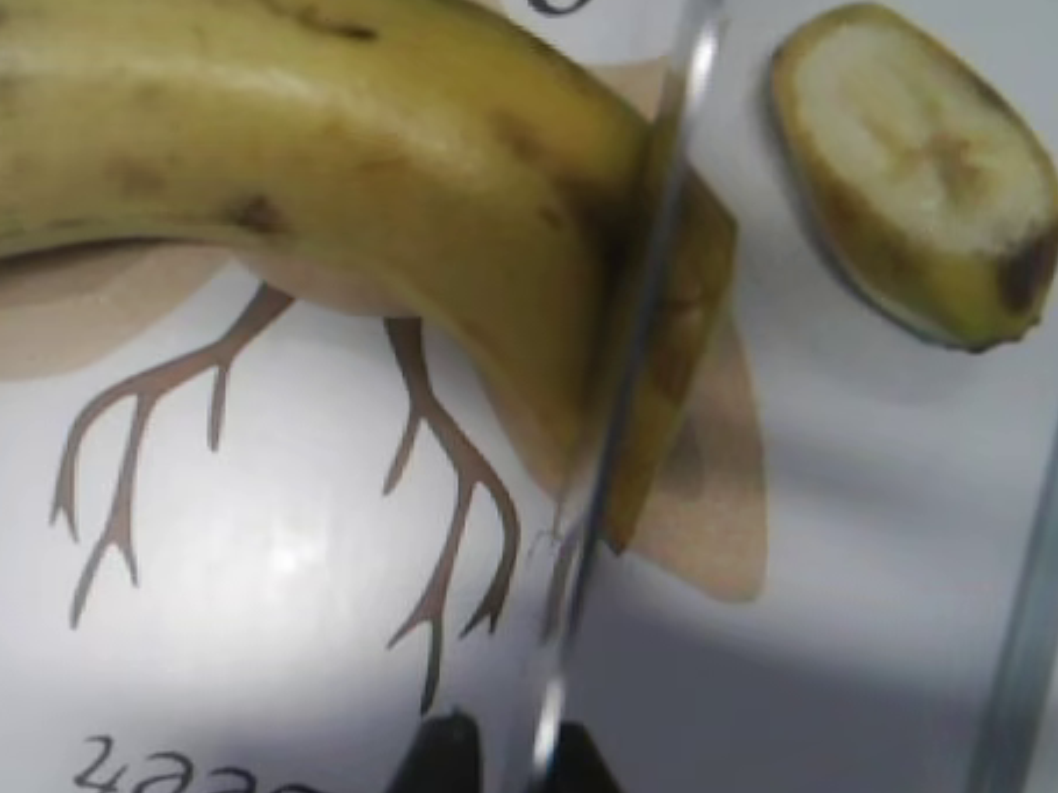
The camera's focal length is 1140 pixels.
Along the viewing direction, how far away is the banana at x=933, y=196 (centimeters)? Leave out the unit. 15
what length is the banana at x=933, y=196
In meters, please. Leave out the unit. 0.05
